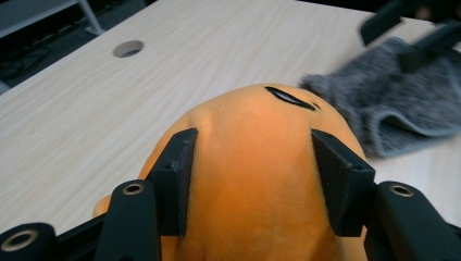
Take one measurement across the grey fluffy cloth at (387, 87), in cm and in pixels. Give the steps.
True size ≈ 10.6 cm
Opposite edges: (371, 50), (414, 149)
Apparent size = √((414 − 371)² + (149 − 50)²) = 108 px
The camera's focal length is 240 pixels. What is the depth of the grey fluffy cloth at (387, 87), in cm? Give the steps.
Distance = focal length × true size / apparent size = 240 × 10.6 / 108 = 23.6 cm
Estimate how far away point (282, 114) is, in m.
0.106
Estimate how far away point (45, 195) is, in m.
0.222
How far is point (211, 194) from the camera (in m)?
0.088
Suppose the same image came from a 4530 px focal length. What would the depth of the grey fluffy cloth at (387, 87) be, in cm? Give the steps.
Distance = focal length × true size / apparent size = 4530 × 10.6 / 108 = 444.6 cm
